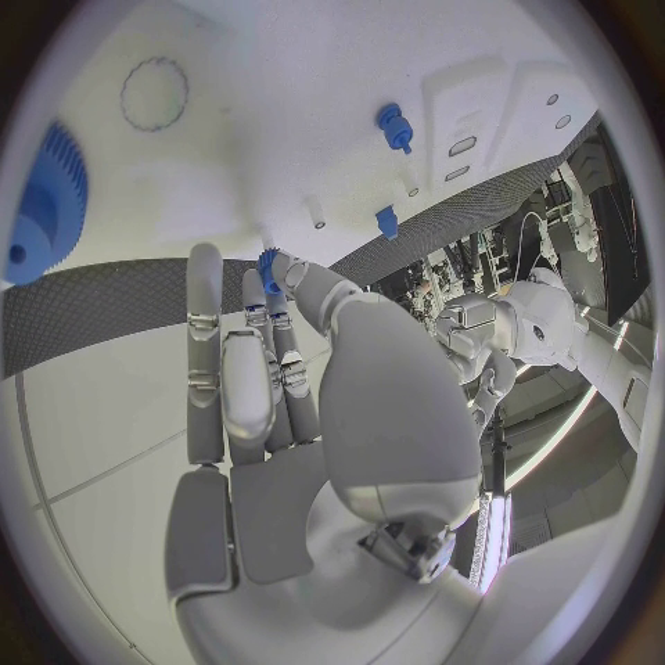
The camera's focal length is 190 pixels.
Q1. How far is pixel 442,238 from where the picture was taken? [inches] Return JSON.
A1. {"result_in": 14.7}

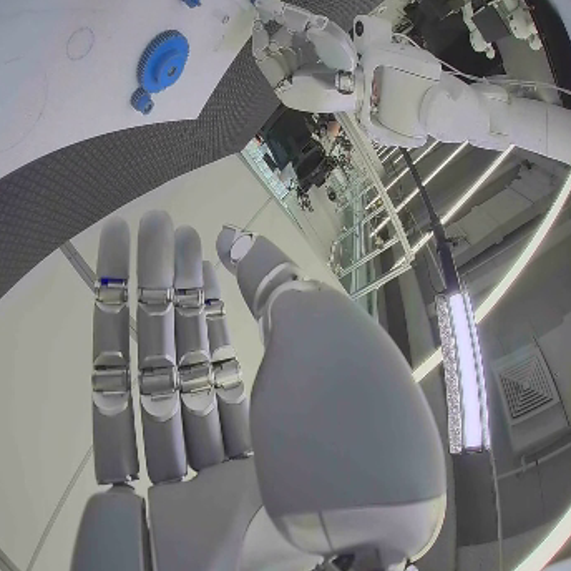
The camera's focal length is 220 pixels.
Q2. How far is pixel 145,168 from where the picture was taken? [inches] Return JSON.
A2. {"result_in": 11.8}

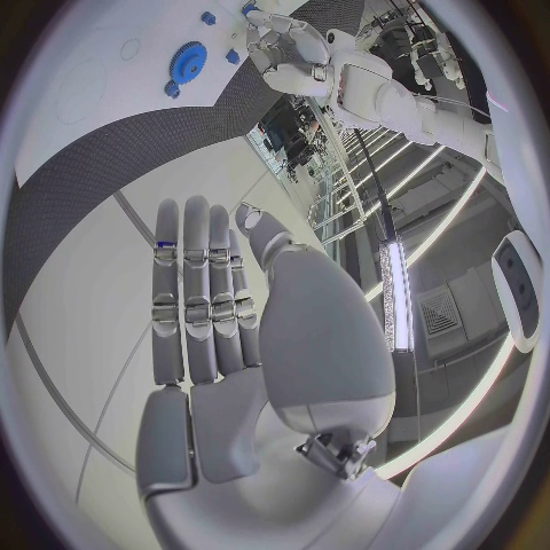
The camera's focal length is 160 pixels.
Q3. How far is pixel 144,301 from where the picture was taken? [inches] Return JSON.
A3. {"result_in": 33.3}

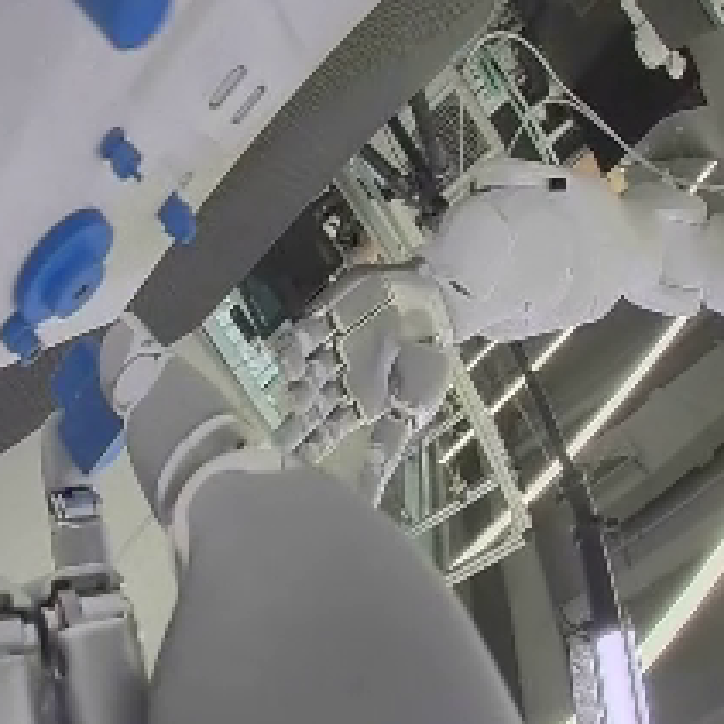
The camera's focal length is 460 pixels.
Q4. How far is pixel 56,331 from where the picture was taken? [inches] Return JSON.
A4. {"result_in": 10.4}

